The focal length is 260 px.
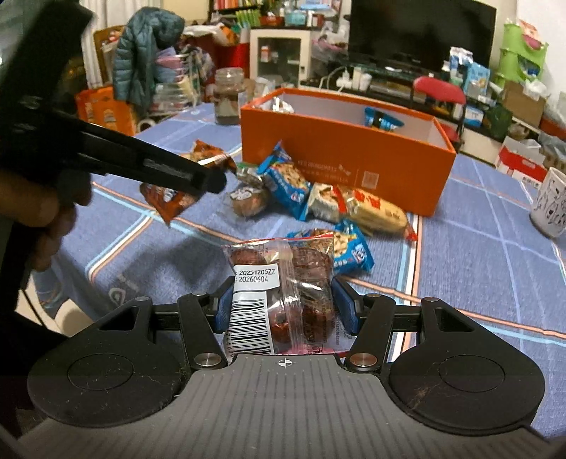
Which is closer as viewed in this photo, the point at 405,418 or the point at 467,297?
the point at 405,418

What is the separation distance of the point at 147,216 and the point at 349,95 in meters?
1.500

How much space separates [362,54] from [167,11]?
1353 millimetres

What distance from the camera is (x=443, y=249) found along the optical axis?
0.941 feet

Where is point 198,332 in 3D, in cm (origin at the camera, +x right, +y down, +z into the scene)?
(-2.6, 3.2, 6.8)

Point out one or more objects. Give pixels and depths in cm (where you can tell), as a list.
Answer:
- red chair [438,90]: 110.0 cm
- white patterned mug [549,201]
- big black television [420,34]: 127.2 cm
- teal puffer jacket [145,49]: 106.0 cm
- white glass-door cabinet [279,57]

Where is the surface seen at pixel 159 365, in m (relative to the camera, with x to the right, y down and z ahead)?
(-0.031, 0.034, 0.050)

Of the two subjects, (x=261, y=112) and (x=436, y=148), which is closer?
(x=436, y=148)

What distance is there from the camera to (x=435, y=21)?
3.789 ft

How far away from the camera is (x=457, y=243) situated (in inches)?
11.67

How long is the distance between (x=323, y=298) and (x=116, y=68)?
5.511 ft

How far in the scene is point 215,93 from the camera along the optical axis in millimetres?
531

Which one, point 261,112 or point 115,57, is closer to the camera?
point 261,112

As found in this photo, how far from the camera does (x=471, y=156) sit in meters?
1.312

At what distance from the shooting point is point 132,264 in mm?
249

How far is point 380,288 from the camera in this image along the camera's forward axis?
0.798 feet

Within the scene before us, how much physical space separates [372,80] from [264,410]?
5.946ft

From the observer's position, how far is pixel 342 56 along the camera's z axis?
1.543m
